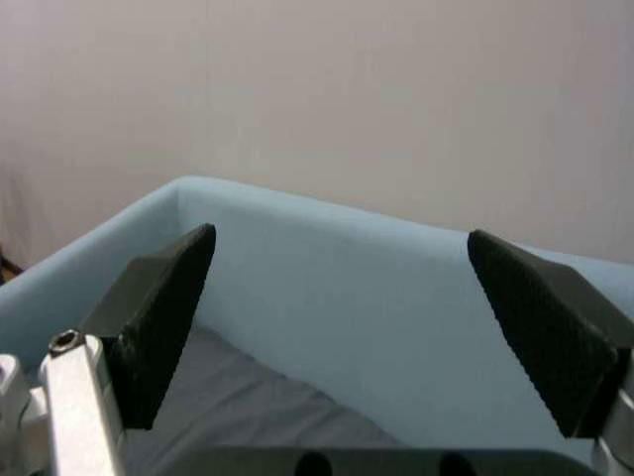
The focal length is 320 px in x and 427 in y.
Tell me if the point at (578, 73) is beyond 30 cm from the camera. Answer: Yes
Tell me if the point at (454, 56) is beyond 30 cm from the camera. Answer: Yes
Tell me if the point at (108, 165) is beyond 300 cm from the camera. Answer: No
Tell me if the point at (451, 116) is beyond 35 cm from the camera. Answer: Yes
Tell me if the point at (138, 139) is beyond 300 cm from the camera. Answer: No
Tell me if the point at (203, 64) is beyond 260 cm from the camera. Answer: No
